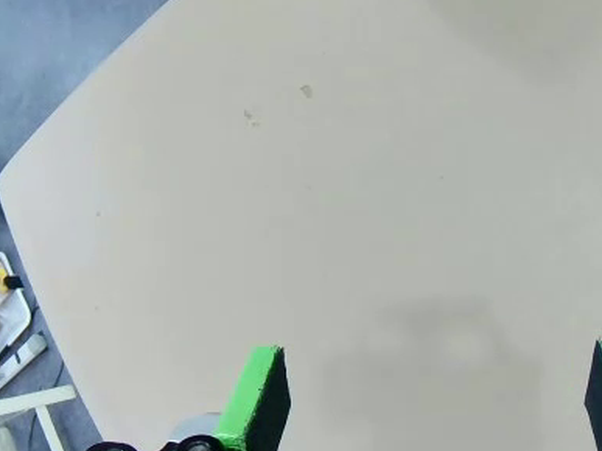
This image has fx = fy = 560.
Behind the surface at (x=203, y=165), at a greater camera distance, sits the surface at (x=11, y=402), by 94.7cm.
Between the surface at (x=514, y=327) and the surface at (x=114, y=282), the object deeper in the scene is the surface at (x=114, y=282).
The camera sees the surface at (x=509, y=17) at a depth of 40.9cm.
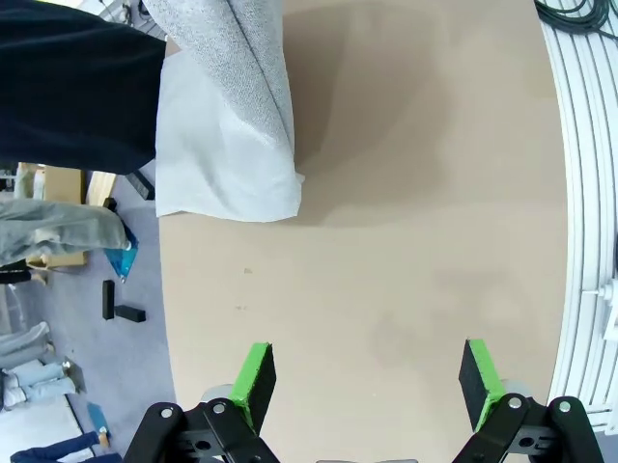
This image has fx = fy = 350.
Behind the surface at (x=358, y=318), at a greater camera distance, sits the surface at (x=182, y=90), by 9.8cm.
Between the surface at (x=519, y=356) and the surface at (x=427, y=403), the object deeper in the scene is the surface at (x=427, y=403).
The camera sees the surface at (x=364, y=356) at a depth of 41.3cm.
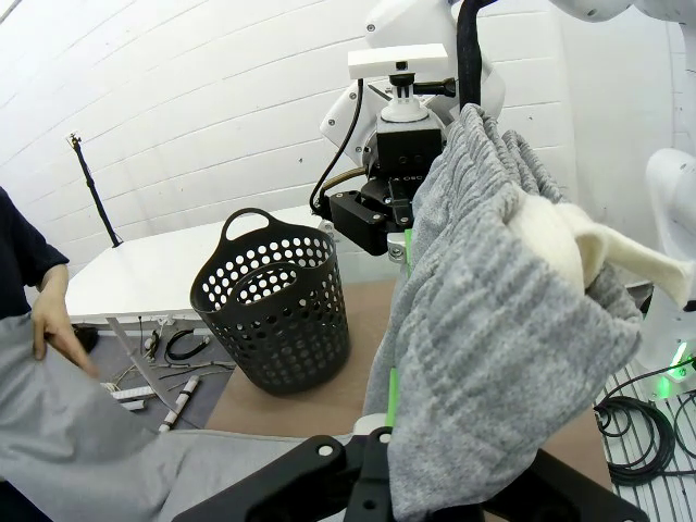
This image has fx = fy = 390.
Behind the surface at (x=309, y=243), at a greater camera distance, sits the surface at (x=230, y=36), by 86.7cm.
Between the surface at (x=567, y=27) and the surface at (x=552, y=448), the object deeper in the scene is the surface at (x=567, y=27).
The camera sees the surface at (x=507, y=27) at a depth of 134.0cm.
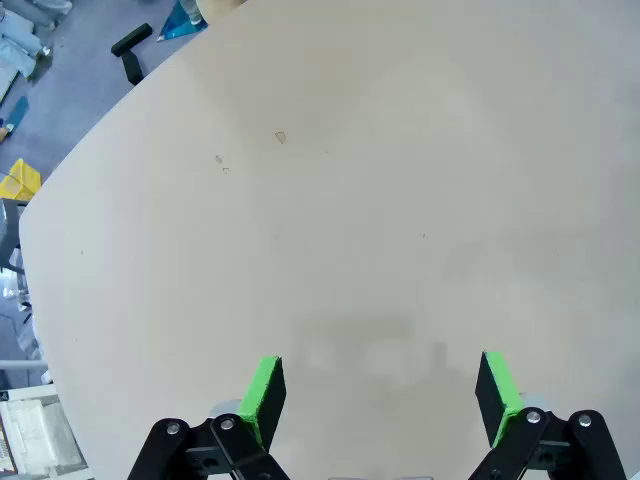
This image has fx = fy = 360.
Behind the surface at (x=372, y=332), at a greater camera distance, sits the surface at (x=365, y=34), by 4.2cm.
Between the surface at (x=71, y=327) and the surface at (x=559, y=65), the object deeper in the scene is the surface at (x=71, y=327).
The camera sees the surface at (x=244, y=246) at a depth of 27.8cm.
